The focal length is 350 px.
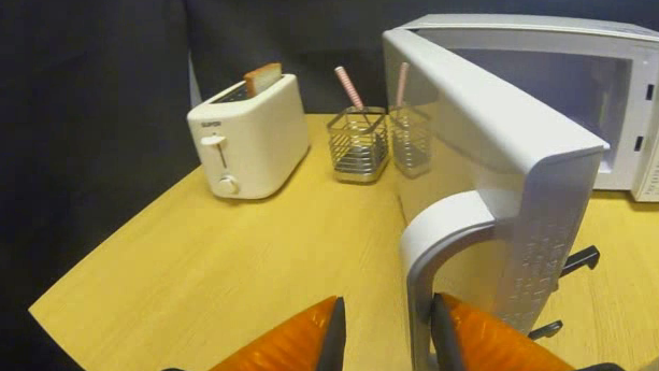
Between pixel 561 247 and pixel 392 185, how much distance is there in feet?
1.345

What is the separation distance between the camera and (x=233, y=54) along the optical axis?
0.882 m

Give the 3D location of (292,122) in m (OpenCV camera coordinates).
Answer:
(-0.067, -0.128, 0.617)

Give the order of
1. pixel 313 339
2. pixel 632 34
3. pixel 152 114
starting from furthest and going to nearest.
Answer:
1. pixel 152 114
2. pixel 632 34
3. pixel 313 339

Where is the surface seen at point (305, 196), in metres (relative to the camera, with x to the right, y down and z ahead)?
(-0.037, 0.019, 0.543)

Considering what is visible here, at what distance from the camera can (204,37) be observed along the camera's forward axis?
2.904 feet

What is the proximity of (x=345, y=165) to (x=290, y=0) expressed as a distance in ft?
1.676

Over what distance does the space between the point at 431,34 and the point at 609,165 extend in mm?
303

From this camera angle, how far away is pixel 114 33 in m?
0.678

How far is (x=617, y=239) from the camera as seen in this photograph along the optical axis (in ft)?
0.998

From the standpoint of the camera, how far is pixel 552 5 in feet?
1.613

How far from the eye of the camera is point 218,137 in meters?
0.494

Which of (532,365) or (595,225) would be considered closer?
(532,365)

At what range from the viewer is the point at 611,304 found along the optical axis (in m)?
0.242

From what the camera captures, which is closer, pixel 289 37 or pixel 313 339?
pixel 313 339

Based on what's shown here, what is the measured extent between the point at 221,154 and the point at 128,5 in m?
0.607

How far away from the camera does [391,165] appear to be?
22.59 inches
